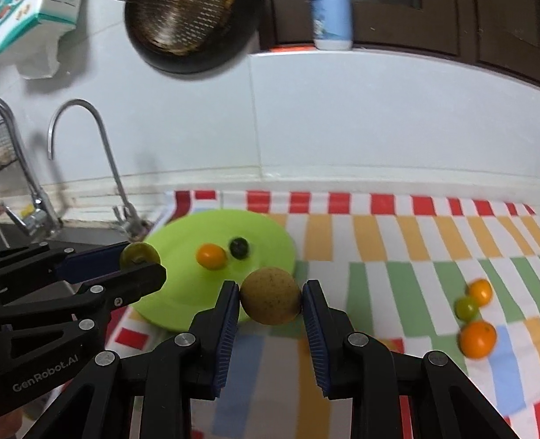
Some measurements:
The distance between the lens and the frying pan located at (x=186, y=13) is 28 cm.
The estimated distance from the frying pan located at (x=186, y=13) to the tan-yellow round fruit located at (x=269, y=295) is 37 cm.
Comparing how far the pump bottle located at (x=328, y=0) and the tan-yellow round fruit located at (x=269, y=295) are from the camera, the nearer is the tan-yellow round fruit.
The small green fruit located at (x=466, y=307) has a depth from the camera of 23 cm.
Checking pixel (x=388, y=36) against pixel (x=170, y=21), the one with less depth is pixel (x=170, y=21).
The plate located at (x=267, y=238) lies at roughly 36 cm from the camera.
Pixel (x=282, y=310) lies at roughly 12 cm from the camera.
